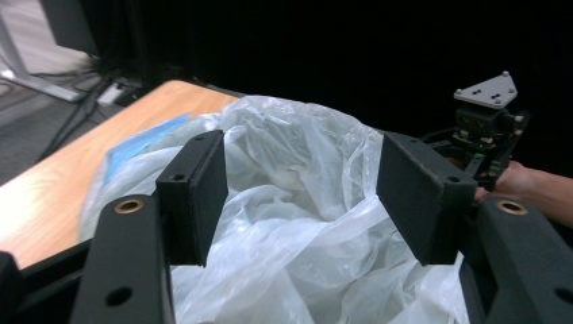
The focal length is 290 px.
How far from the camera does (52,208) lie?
36.8 centimetres

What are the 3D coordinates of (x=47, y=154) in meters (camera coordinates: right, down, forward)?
(-1.048, -0.033, 1.278)

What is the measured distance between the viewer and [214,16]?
1.319 metres

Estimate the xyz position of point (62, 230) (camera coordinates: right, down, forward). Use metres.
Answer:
(-0.268, 0.082, 0.349)

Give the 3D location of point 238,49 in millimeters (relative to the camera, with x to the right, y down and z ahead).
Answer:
(-220, -519, 1344)

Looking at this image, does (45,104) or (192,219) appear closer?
(192,219)

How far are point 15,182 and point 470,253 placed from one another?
51.8 centimetres

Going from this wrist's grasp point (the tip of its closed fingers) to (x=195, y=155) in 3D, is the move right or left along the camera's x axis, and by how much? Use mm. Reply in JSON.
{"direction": "left", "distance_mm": 33}

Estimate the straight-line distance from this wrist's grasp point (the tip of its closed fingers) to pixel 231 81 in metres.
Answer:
1.443

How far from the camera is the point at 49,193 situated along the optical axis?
0.384 meters

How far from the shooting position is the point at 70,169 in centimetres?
42.1

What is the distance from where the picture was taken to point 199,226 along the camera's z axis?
0.081m

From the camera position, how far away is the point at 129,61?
1680 mm

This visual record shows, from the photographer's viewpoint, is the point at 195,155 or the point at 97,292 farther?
the point at 195,155

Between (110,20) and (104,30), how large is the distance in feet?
0.203

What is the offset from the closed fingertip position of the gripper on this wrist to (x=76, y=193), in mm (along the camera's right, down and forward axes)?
(-286, 47, 282)

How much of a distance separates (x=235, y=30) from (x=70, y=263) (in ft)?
4.555

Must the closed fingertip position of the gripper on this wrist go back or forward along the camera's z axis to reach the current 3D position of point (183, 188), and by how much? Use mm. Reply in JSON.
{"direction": "back", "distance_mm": 33}

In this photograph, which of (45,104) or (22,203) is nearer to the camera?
(22,203)

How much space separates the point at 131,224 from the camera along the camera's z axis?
0.216 ft

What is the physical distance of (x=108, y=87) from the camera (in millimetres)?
1720

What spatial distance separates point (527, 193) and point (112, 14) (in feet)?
5.851

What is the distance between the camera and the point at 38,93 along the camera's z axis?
1.581 meters

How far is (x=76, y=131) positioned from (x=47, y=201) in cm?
127.3

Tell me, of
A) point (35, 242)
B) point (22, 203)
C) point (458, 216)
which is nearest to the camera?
point (458, 216)

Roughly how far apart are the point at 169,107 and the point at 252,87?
0.884 meters

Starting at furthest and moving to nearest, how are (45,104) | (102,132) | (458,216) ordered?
(45,104) > (102,132) > (458,216)
